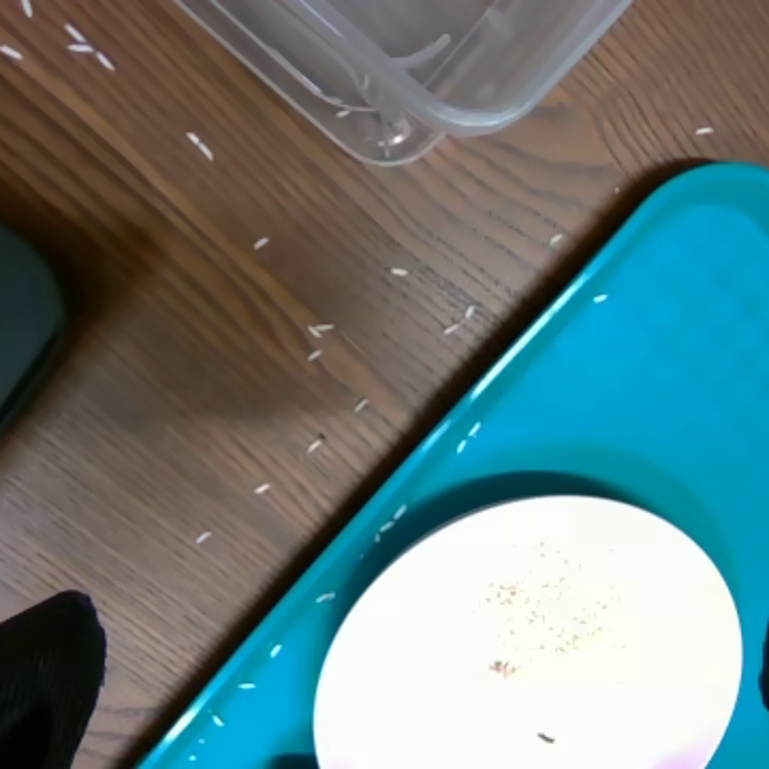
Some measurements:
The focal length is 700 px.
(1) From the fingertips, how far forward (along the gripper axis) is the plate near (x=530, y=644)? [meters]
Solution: 0.146 m
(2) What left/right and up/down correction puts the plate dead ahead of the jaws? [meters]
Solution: 0.041 m right, 0.156 m down
